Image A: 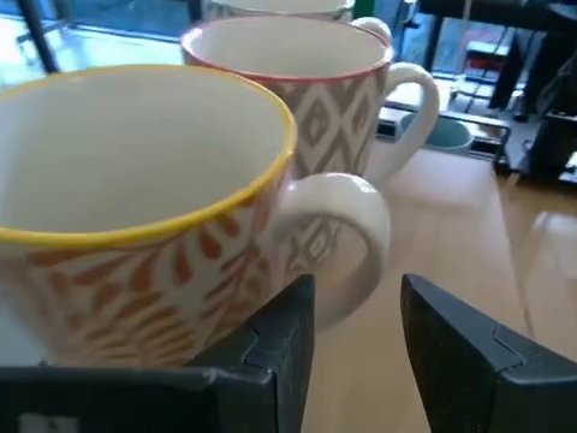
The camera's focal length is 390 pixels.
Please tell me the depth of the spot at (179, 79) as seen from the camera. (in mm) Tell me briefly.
It's roughly 124 mm from the lens.
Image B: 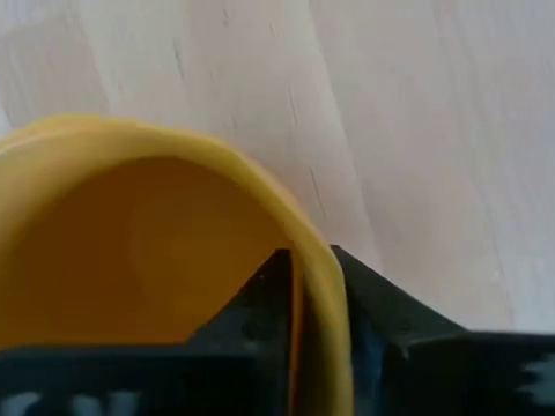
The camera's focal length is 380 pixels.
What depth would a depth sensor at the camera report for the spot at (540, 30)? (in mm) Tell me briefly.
Maybe 150 mm.
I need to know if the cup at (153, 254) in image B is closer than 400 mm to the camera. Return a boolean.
true
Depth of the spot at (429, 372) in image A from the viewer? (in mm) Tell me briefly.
The depth is 82 mm.
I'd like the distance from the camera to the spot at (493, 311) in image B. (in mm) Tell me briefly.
About 163 mm from the camera.
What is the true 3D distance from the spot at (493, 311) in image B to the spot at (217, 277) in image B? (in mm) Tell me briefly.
118 mm or so.
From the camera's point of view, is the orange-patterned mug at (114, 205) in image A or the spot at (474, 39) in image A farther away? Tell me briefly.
The spot at (474, 39) in image A is deeper.
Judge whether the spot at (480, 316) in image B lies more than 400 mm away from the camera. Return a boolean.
false
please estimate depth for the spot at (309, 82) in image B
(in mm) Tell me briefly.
The spot at (309, 82) in image B sits about 156 mm away.
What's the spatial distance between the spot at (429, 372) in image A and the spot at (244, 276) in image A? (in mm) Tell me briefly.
Close to 47 mm.
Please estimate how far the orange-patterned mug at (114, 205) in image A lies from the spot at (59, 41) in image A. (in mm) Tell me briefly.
Around 3952 mm, point to point.
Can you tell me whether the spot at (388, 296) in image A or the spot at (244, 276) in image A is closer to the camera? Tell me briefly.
It's the spot at (244, 276) in image A.
